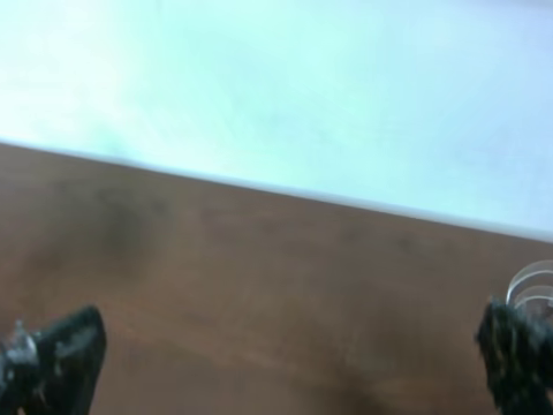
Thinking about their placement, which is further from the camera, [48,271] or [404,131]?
[404,131]

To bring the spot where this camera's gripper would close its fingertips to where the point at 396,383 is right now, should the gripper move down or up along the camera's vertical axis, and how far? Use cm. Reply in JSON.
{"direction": "down", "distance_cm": 16.6}

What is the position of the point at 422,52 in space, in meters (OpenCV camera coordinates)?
(0.205, -0.217, 0.517)

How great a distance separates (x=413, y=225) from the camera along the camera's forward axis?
2.136 feet

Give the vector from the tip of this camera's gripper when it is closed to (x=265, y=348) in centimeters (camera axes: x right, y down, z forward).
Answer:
(-1.5, 13.6, 35.8)

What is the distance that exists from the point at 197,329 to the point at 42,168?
503 millimetres

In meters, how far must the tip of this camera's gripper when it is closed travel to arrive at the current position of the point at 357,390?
0.374

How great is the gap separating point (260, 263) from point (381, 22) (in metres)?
0.382

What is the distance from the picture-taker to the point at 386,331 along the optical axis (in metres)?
0.477

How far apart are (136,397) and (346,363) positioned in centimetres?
23.6

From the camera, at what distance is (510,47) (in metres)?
0.489

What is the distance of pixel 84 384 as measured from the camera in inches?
3.53

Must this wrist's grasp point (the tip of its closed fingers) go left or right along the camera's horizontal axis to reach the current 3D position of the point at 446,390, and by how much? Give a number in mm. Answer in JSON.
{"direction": "right", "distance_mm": 192}

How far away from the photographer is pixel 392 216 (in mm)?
669

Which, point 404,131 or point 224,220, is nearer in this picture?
point 404,131

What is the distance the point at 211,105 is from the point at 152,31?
142 millimetres

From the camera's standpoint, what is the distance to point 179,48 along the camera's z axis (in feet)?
1.948

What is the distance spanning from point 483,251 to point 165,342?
50.5 cm

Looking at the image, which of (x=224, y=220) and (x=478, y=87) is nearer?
(x=478, y=87)

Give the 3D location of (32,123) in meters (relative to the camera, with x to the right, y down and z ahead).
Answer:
(-0.488, -0.168, 0.753)

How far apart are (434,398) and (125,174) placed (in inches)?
25.02

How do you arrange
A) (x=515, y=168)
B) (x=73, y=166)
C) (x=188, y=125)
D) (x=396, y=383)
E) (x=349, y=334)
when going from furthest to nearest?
(x=73, y=166)
(x=188, y=125)
(x=515, y=168)
(x=349, y=334)
(x=396, y=383)

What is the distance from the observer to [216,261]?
56.2 cm

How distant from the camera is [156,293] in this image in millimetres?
510

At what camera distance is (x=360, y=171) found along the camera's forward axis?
0.648m

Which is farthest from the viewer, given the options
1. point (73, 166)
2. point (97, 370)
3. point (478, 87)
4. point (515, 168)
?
point (73, 166)

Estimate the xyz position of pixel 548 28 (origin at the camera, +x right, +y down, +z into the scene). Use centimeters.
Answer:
(34.9, -23.0, 46.7)
